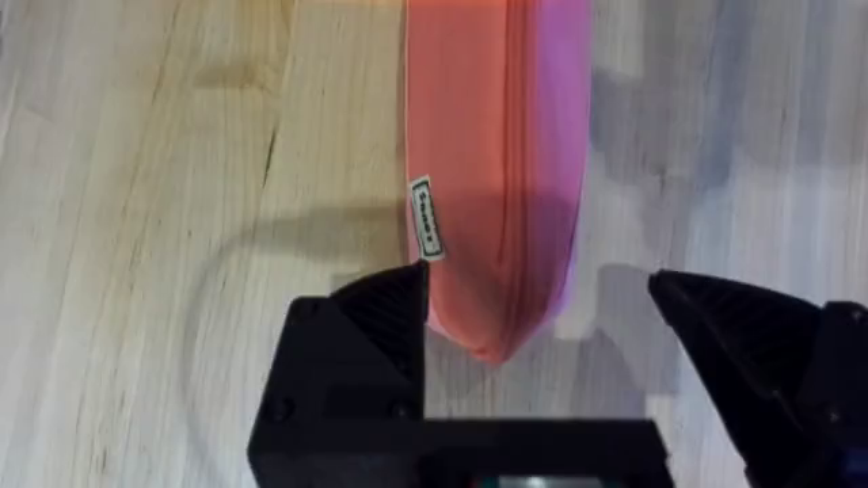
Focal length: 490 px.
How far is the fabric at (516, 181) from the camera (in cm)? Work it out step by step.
Real size ≈ 6.1 cm
Opposite edges: (430, 181), (581, 181)
Size in pixels = 581 - 430 = 151 px
Distance = focal length × real size / size in pixels = 490 × 6.1 / 151 = 19.8 cm
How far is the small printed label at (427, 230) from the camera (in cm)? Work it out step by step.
Real size ≈ 3.7 cm
Opposite edges: (417, 179), (433, 259)
Size in pixels = √((433 - 417)² + (259 - 179)²) = 82 px
Distance = focal length × real size / size in pixels = 490 × 3.7 / 82 = 22.1 cm
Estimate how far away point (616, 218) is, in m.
0.263
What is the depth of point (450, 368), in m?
0.254
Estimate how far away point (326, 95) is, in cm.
26.5
